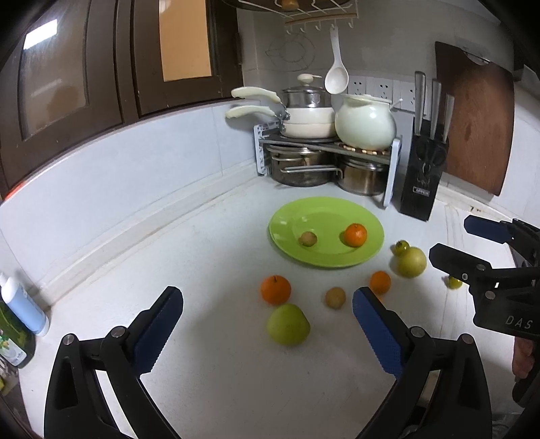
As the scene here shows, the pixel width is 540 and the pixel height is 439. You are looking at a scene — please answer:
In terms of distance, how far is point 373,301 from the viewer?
3.41 inches

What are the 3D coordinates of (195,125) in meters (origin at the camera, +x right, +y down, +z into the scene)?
(-0.176, -0.252, 0.443)

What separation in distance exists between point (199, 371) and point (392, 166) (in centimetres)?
49.2

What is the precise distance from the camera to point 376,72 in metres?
0.42

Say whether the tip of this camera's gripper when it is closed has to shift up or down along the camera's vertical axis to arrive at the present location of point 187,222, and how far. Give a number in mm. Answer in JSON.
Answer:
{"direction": "up", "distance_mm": 49}

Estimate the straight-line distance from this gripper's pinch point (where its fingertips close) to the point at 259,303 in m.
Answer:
0.16

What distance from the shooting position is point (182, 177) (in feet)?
1.54

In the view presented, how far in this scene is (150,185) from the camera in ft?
1.34

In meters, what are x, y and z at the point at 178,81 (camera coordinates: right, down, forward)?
(-0.234, -0.385, 0.406)

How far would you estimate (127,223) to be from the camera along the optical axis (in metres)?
0.39

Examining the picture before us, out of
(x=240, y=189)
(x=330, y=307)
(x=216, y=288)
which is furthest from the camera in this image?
(x=240, y=189)

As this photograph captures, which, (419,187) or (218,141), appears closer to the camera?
(419,187)

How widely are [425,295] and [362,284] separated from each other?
11.3 cm

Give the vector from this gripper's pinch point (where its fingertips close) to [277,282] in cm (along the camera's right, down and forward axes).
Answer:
(1.3, 3.4, 13.2)

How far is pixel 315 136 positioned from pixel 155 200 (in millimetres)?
427

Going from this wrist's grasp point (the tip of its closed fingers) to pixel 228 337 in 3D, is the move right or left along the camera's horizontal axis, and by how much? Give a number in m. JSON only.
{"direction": "left", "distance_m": 0.049}

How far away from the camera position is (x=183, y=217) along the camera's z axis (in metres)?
0.48

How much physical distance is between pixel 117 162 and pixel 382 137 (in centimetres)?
56.5

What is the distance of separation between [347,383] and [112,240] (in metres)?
0.49

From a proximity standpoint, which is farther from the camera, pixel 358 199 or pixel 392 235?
pixel 358 199

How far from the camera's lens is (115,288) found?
0.30m

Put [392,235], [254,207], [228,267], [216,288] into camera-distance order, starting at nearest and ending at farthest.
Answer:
[216,288] < [228,267] < [392,235] < [254,207]

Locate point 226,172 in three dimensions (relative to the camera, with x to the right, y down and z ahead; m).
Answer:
(-0.118, -0.160, 0.571)

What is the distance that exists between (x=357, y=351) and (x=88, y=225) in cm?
52.0

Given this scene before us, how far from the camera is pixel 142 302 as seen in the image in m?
0.28

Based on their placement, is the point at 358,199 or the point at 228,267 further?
the point at 358,199

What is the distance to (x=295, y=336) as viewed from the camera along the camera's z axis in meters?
0.20
